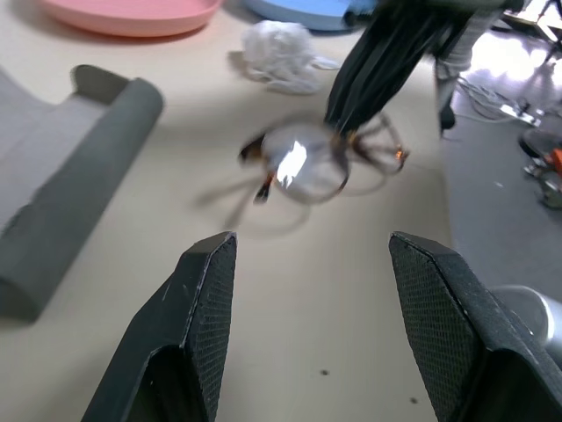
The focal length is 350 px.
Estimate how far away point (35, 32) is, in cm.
30.4
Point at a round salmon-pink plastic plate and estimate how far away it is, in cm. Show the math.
Location: (124, 18)
Edge pixels: (54, 18), (210, 18)
Apparent size = 210 - 54 = 156 px
Physical size: about 14.0 cm
Distance = focal length * physical size / apparent size = 350 * 14.0 / 156 = 31.4 cm
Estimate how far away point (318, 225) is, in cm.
19.7
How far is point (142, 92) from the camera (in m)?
0.209
